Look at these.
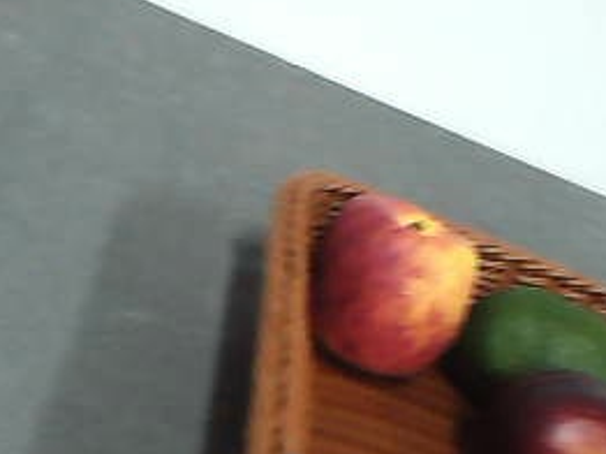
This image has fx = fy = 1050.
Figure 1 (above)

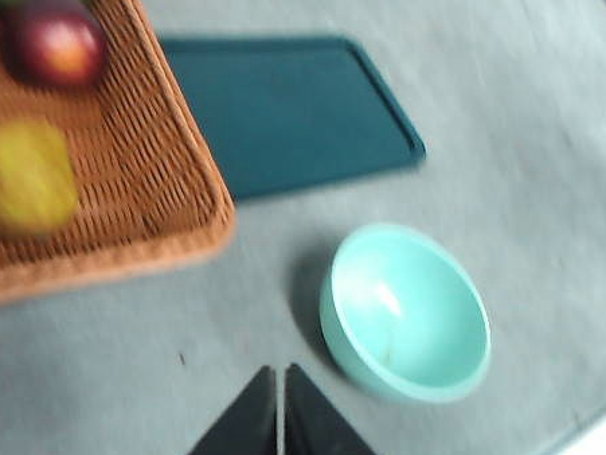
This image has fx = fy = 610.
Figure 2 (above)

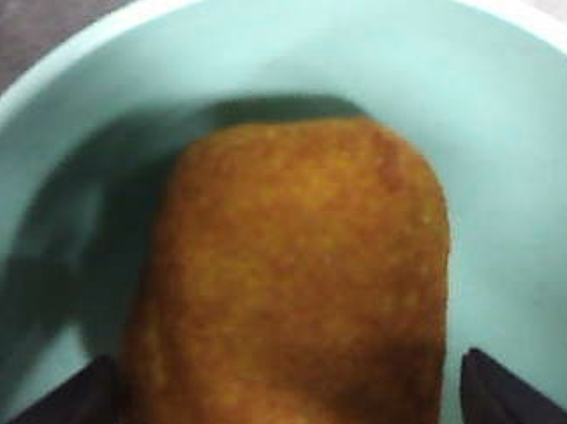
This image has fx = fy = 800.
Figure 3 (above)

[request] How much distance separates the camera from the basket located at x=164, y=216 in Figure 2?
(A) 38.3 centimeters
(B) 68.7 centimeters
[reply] (A)
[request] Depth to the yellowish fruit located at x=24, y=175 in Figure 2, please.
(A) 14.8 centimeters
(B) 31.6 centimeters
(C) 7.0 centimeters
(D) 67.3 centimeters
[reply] (B)
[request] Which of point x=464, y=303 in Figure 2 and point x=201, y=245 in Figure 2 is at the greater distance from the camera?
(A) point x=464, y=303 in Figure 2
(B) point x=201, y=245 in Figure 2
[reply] (A)
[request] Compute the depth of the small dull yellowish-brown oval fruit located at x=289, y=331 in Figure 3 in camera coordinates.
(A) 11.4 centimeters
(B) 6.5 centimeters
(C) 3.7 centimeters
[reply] (A)
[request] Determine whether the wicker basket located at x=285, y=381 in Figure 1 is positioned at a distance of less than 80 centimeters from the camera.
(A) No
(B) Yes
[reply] (B)
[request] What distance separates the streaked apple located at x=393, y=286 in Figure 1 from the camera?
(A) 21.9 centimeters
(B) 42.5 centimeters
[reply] (B)
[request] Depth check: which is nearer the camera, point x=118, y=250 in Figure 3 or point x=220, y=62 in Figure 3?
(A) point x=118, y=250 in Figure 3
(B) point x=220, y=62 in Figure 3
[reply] (B)
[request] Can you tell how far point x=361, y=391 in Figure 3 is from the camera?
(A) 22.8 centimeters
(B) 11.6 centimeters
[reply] (B)
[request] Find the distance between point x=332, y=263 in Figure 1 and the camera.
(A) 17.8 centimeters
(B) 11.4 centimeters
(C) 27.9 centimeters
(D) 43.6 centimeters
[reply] (D)
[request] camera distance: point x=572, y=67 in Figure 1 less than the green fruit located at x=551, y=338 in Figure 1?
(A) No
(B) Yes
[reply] (A)
